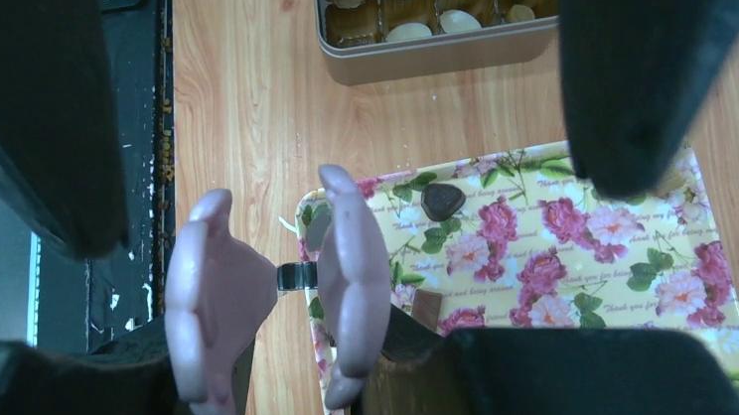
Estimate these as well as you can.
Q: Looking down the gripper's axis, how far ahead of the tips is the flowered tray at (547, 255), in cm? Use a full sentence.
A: Counting only the direction the gripper points, the flowered tray at (547, 255) is ahead of the jaw tips by 10.4 cm.
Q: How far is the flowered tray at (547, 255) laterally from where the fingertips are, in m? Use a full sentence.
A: The left/right displacement of the flowered tray at (547, 255) relative to the tool tip is 0.184 m right.
